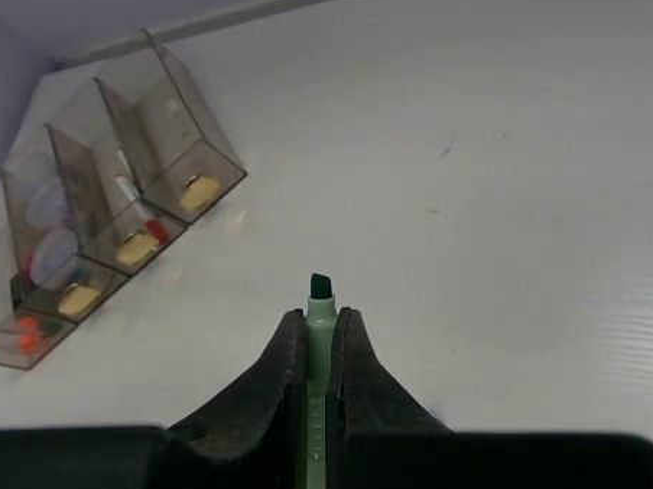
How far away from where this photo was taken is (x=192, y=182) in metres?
0.507

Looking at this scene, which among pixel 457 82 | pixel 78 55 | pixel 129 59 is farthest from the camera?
pixel 78 55

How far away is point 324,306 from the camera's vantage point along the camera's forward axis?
0.455ft

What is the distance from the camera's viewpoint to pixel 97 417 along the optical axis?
520 millimetres

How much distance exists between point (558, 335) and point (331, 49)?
347mm

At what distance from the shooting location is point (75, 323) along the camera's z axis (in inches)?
22.72

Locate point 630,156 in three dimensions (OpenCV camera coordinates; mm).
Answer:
(200, -58, 368)

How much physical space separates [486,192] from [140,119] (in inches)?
16.76

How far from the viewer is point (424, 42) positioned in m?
0.495

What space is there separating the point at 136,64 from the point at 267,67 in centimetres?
16.7

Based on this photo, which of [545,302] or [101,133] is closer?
[545,302]

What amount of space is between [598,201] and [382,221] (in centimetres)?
15.7

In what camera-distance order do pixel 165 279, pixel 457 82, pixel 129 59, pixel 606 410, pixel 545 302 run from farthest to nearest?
pixel 129 59 → pixel 165 279 → pixel 457 82 → pixel 545 302 → pixel 606 410

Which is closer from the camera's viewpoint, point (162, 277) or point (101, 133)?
point (162, 277)

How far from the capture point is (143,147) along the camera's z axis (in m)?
0.625

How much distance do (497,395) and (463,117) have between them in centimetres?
21.6

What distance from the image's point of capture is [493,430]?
348mm

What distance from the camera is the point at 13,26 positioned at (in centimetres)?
80.9

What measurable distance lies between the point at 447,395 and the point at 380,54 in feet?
1.016

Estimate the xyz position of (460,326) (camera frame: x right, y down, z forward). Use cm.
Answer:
(9.0, 5.6, 38.3)

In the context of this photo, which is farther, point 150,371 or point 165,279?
point 165,279

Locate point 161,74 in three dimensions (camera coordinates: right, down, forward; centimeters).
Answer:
(-19.1, -19.8, 66.8)

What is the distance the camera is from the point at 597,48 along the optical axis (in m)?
0.410
